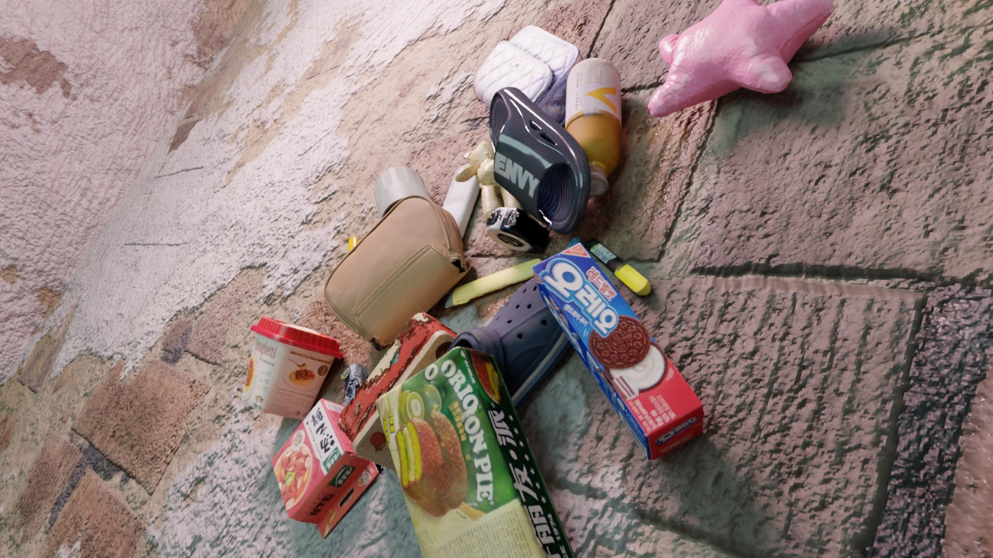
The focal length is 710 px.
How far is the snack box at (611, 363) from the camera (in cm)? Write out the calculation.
Edge pixels: (553, 255), (684, 442)
True span parallel to the image plane ≈ 20.6 cm
Span in the image = √((684 - 553)² + (442 - 255)²) = 228 px
Distance = focal length × true span / span in the image = 710 × 20.6 / 228 = 64.1 cm
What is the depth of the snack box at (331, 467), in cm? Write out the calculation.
Edge pixels: (321, 399), (324, 537)
True span parallel to the image plane ≈ 17.1 cm
Span in the image = √((324 - 321)² + (537 - 399)²) = 138 px
Distance = focal length × true span / span in the image = 710 × 17.1 / 138 = 88.0 cm
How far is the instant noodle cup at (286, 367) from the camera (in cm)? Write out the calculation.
Edge pixels: (250, 328), (343, 354)
True span parallel to the image plane ≈ 13.9 cm
Span in the image = √((343 - 250)² + (354 - 328)²) = 97 px
Distance = focal length × true span / span in the image = 710 × 13.9 / 97 = 101.7 cm
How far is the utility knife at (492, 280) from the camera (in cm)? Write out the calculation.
Edge pixels: (448, 297), (539, 262)
True span parallel to the image plane ≈ 12.2 cm
Span in the image = √((539 - 448)² + (297 - 262)²) = 97 px
Distance = focal length × true span / span in the image = 710 × 12.2 / 97 = 89.3 cm
